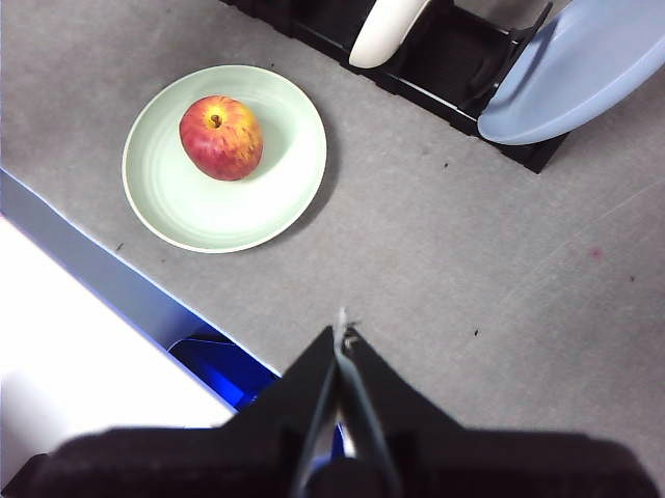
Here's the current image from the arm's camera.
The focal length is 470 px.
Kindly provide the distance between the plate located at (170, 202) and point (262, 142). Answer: 0.109 metres.
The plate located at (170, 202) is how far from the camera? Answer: 0.462 metres.
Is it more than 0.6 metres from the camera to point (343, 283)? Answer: No.
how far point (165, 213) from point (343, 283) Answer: 0.186 metres.
